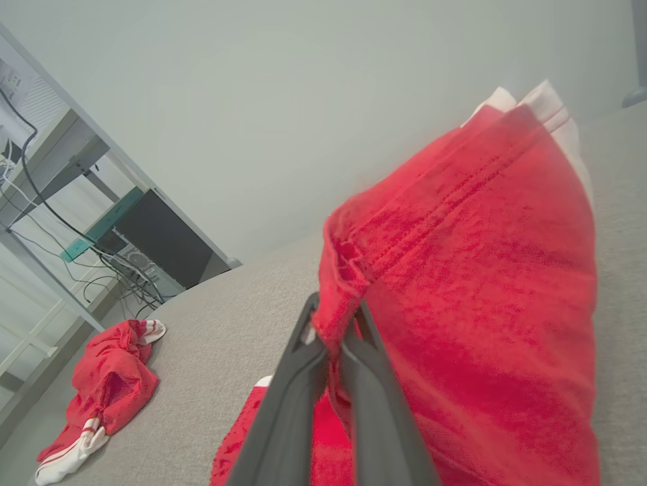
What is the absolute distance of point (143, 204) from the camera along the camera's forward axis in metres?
1.519

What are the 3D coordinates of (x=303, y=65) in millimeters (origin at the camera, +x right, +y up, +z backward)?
(-34, 305, -595)

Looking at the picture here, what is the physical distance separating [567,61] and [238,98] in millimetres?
553

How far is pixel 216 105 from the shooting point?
0.674m

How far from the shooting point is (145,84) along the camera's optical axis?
0.677m

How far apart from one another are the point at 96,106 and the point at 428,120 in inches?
27.00

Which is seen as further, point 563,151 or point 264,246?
point 264,246

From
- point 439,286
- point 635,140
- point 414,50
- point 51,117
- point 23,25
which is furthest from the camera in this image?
point 51,117

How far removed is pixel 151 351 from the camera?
1.499 ft

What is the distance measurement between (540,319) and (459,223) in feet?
0.153

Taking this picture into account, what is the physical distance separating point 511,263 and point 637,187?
0.172 m

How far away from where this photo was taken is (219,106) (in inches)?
26.54

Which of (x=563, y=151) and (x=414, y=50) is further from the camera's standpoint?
(x=414, y=50)

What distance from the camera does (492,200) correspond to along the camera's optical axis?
0.127 meters

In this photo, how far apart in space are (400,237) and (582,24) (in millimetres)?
581

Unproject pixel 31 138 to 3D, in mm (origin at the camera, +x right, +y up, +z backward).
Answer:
(-774, 276, -893)

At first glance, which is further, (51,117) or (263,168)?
(51,117)

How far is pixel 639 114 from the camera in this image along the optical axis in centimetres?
27.9

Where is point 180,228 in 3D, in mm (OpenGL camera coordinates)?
(-720, 69, -1690)

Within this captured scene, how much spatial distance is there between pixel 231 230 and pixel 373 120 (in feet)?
1.512

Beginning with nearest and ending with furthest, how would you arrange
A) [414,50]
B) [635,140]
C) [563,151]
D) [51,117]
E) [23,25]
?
[563,151]
[635,140]
[414,50]
[23,25]
[51,117]

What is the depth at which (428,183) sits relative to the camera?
127 millimetres

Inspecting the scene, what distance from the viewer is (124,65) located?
0.660 metres
